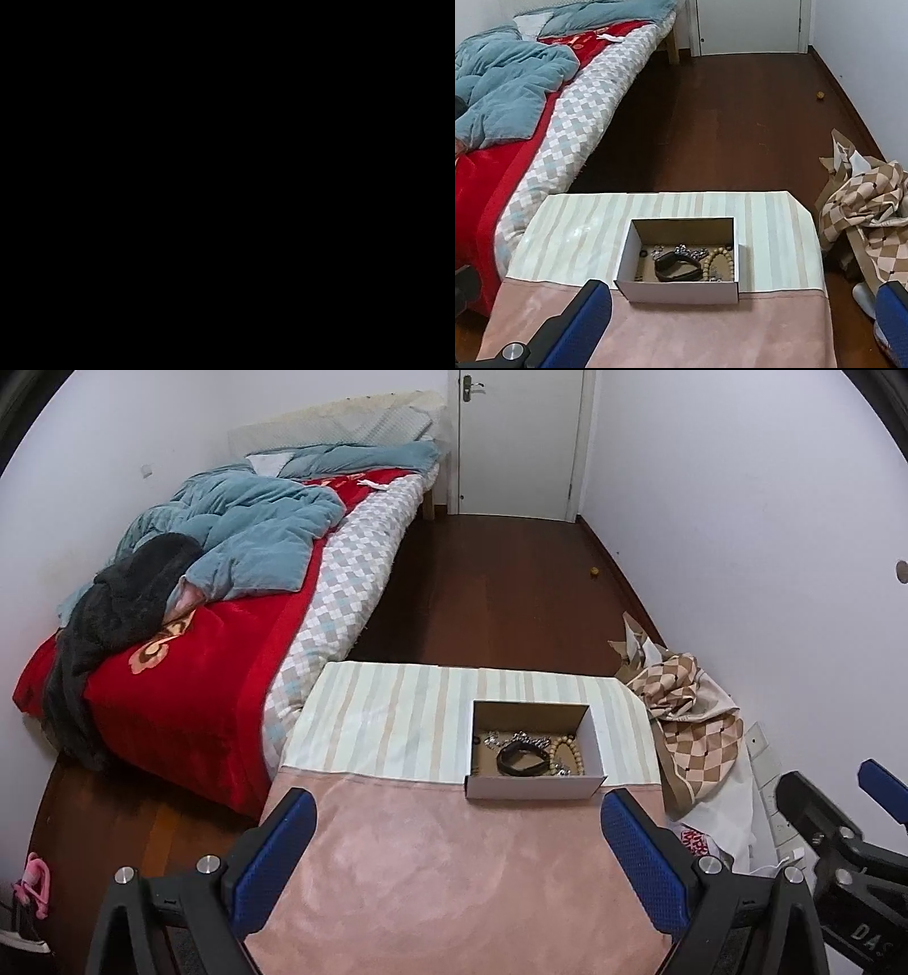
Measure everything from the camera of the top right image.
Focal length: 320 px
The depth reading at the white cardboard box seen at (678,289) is 0.44 meters.
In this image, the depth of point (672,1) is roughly 1.88 meters.
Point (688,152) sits 1.51 meters from the camera.
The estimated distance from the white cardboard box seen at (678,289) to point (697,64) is 2.17 meters.
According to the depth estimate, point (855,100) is 1.48 meters from the camera.
